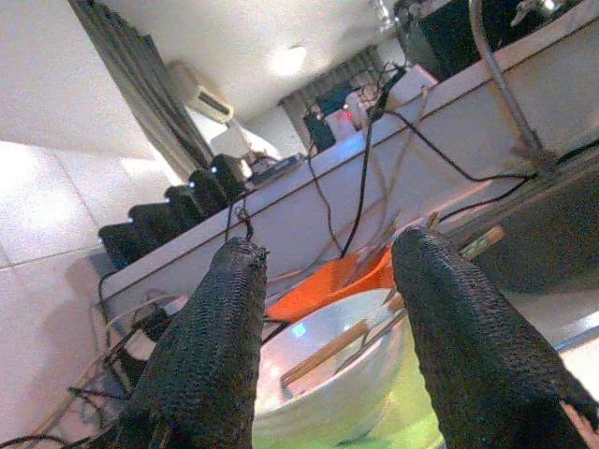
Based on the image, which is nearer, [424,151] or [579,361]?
[579,361]

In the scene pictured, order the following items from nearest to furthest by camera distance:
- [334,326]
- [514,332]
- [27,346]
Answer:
1. [514,332]
2. [334,326]
3. [27,346]

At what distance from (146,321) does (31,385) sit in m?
0.186

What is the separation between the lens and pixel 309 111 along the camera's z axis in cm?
76.0

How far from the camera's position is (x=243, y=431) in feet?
0.231

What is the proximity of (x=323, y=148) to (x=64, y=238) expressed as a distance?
1.892 ft

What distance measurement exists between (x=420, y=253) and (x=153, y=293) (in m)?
0.781

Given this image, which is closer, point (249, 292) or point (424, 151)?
point (249, 292)

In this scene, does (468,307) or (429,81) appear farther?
(429,81)

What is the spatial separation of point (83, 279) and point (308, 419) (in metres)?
0.723

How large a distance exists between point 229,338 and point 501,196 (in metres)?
0.690

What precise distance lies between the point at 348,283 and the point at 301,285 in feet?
0.272

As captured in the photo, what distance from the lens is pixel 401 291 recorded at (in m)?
0.097

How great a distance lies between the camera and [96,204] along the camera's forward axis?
0.939 m

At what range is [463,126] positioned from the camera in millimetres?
660

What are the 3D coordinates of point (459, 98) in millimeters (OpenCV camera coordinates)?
(272, -226, 655)

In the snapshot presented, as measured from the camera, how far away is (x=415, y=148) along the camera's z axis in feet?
2.182

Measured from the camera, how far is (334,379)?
212 mm

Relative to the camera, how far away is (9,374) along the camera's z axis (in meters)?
0.554

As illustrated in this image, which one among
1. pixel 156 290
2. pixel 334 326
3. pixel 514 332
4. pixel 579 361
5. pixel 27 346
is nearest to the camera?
pixel 514 332

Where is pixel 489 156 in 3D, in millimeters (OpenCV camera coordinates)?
(330, -125, 662)

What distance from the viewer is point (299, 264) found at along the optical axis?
709mm

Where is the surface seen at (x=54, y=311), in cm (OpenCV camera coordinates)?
(-45.7, 15.6, 67.6)
